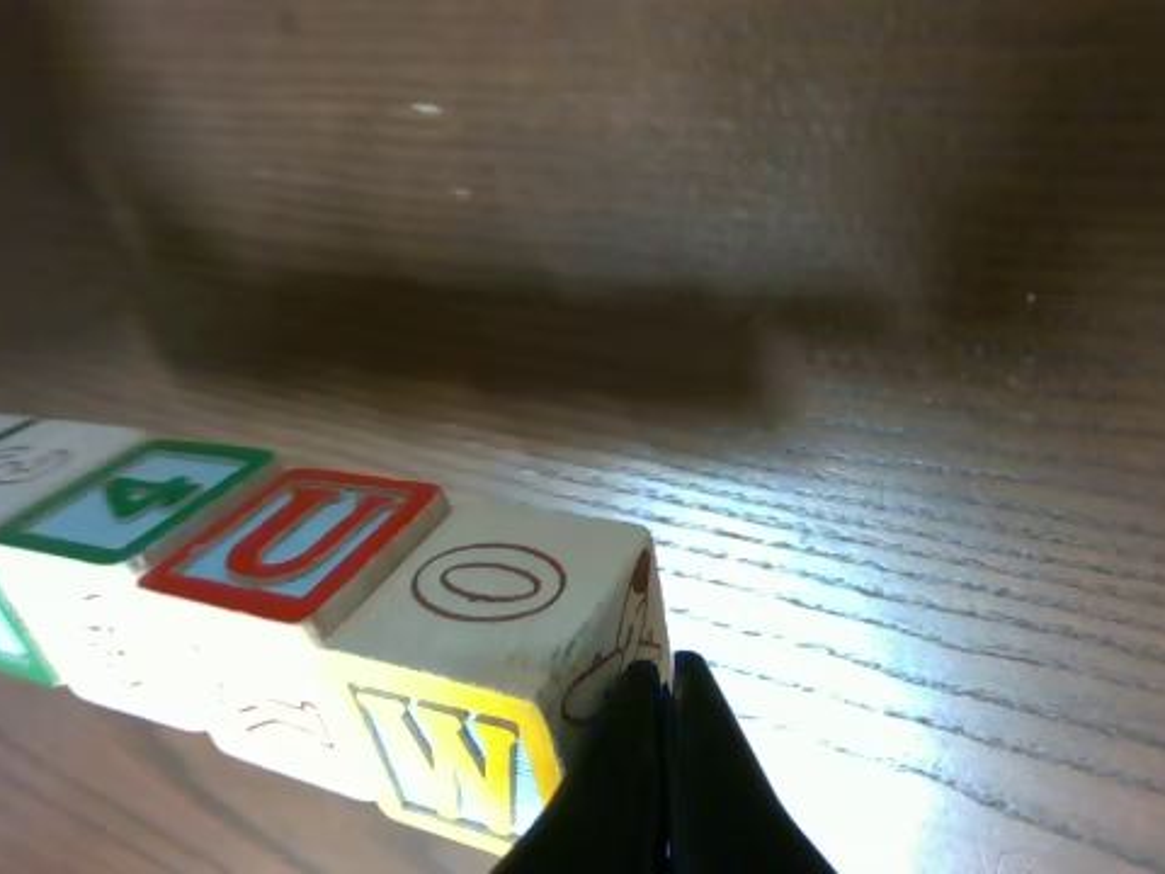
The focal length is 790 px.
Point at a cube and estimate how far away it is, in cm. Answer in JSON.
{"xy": [481, 654], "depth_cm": 8.5}
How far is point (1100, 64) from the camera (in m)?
0.12
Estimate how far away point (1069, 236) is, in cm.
12.2
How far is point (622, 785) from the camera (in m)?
0.07
